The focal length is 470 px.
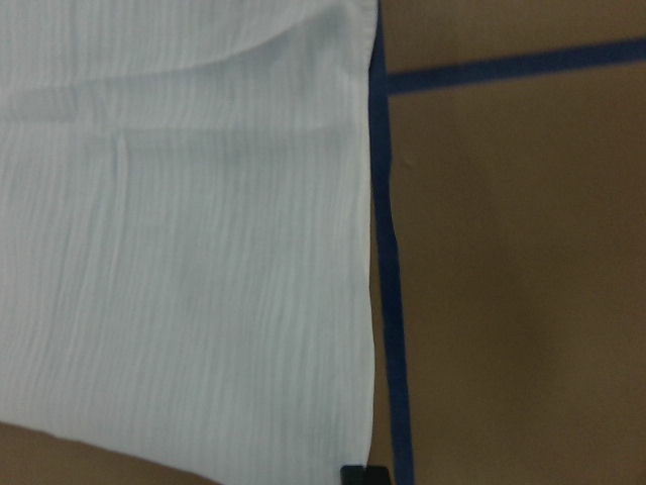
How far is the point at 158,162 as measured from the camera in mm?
222

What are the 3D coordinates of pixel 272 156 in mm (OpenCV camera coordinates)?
(-24, -38, 211)

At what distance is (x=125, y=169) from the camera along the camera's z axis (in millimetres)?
225

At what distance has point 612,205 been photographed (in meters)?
0.19

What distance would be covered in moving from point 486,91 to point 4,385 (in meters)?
0.28

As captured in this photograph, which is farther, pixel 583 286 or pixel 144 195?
pixel 144 195

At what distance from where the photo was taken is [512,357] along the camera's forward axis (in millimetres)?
204

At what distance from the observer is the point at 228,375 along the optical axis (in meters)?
0.22

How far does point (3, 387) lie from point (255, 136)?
19.4 cm

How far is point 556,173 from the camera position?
0.642 ft

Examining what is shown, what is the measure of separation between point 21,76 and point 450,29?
207mm

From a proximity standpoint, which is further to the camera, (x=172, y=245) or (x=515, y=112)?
(x=172, y=245)

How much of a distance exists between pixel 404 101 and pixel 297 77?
4.8cm

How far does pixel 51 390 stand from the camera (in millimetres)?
243

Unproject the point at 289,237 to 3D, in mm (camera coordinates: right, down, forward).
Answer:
(-16, -1, 212)

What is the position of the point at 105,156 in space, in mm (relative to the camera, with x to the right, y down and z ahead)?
(-106, -41, 227)

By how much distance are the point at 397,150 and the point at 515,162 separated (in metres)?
0.05

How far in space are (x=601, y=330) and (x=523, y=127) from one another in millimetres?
92

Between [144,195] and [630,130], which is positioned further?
[144,195]

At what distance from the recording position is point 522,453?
0.21 m

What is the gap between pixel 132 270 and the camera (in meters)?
0.23
